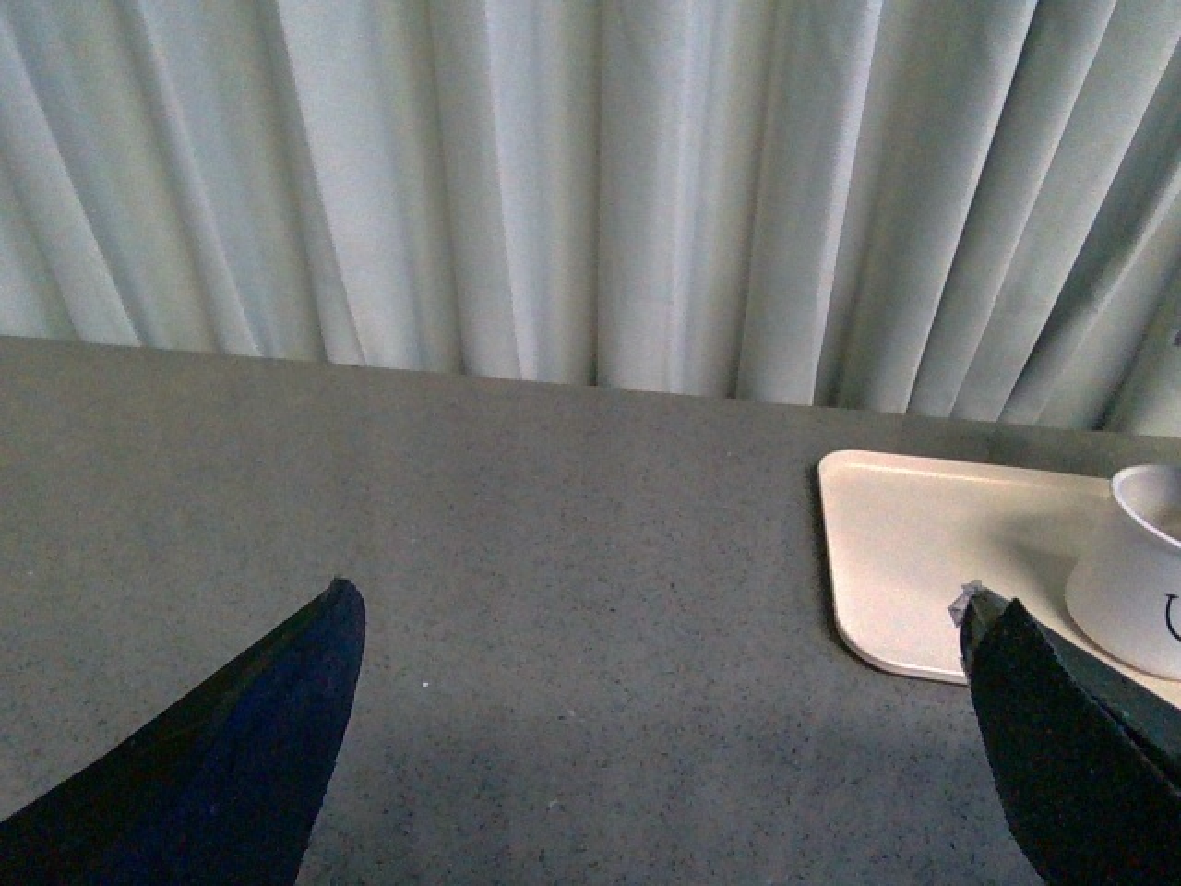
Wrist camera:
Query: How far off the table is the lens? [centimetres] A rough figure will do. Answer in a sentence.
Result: It's 31 cm up.
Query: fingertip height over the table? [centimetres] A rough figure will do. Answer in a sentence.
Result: The tips are 24 cm up.
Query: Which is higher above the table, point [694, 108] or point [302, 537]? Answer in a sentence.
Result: Point [694, 108] is higher.
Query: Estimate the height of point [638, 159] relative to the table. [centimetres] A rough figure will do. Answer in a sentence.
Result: It's 22 cm up.
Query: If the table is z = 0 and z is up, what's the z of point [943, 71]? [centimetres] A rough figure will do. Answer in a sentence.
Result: Its height is 29 cm.
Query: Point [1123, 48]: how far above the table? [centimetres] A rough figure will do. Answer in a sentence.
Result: It's 30 cm up.
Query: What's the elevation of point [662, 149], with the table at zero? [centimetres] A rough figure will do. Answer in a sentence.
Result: It's 23 cm up.
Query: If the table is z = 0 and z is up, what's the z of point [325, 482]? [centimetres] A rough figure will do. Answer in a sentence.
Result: Its height is 0 cm.
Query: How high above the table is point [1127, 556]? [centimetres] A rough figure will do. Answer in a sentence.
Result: It's 7 cm up.
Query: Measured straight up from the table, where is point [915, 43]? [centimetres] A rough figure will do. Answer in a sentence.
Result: Its height is 30 cm.
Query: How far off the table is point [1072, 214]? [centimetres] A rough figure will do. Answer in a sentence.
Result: It's 19 cm up.
